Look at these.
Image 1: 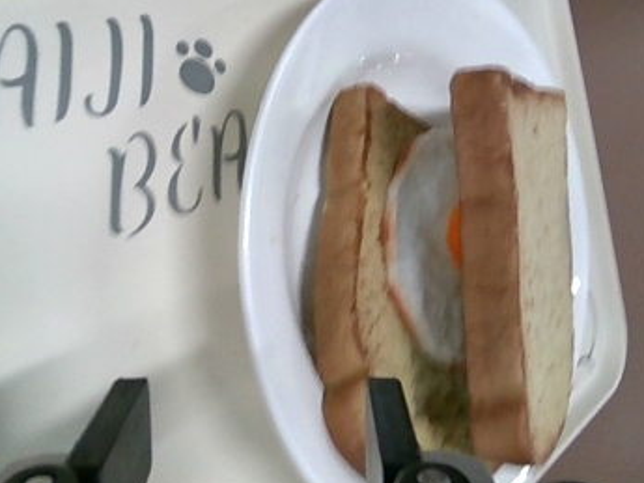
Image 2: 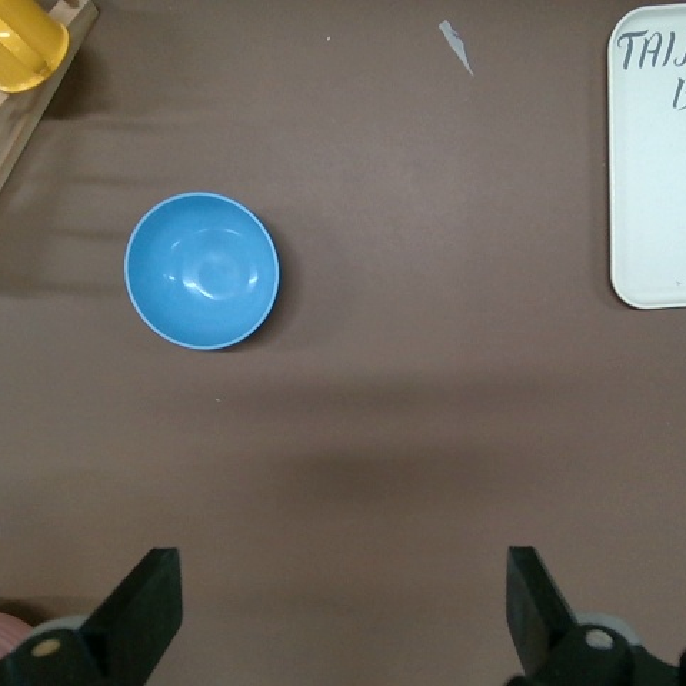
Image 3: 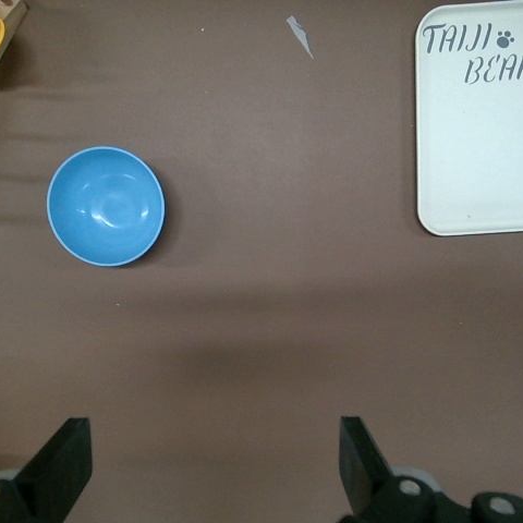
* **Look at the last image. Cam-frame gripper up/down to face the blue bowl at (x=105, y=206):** up
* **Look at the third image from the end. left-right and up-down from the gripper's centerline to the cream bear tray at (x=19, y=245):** 6.8 cm to the left, 3.1 cm up
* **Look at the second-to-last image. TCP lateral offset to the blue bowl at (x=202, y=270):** 15.6 cm to the left
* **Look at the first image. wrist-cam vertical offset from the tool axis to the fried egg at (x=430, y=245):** 1.7 cm up
